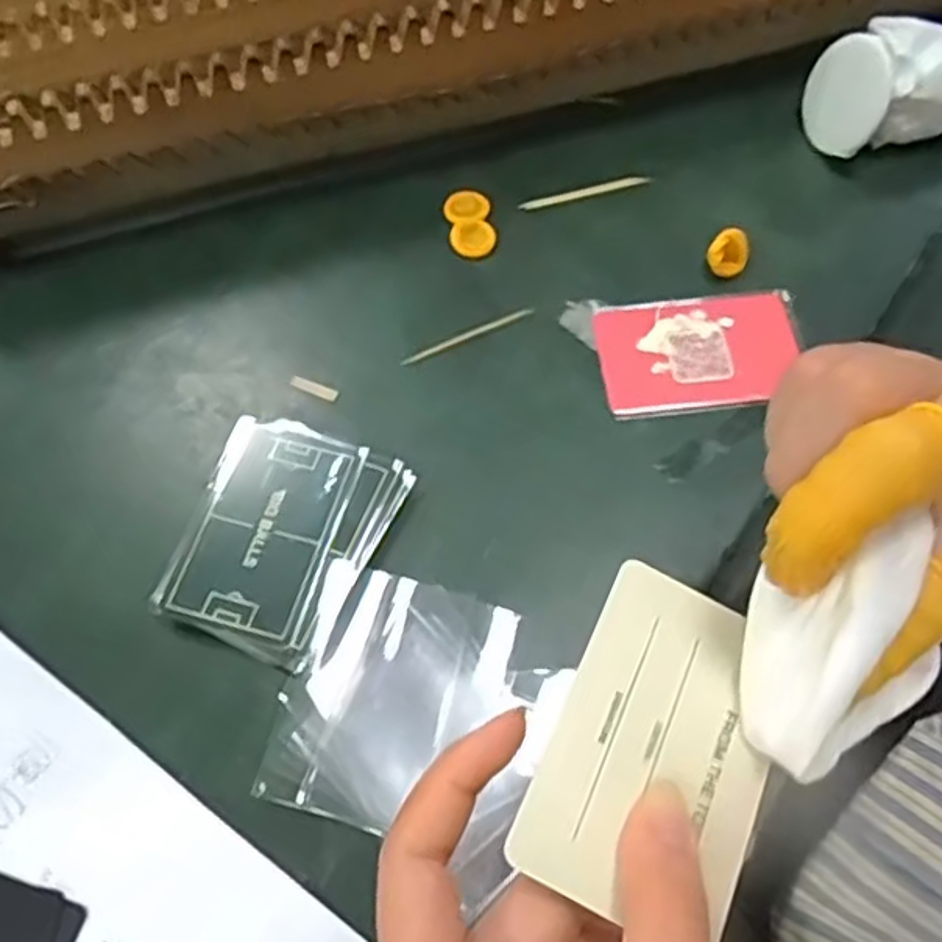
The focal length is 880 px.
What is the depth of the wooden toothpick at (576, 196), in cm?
43.4
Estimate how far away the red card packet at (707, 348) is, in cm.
39.0
